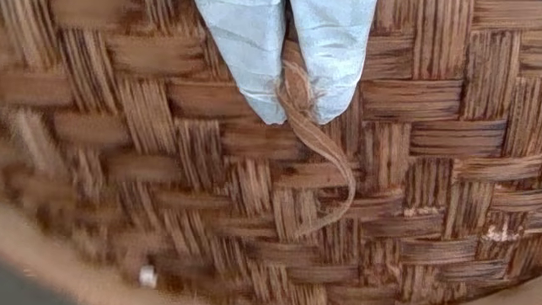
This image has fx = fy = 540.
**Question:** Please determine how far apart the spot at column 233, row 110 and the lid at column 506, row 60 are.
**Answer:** 73 mm

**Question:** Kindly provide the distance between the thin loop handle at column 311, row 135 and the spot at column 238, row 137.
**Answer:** 26 mm

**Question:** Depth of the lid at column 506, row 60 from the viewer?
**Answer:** 130 mm

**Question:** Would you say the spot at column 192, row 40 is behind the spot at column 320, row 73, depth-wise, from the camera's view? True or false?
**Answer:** True

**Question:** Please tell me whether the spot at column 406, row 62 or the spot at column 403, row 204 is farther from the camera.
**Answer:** The spot at column 403, row 204

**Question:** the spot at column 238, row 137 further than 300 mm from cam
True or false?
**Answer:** False

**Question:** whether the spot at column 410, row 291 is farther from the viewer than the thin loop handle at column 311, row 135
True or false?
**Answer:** True

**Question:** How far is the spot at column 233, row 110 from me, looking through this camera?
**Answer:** 150 mm

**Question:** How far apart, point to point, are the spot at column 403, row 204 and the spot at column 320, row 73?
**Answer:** 70 mm

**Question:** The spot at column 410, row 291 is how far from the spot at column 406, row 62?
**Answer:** 88 mm

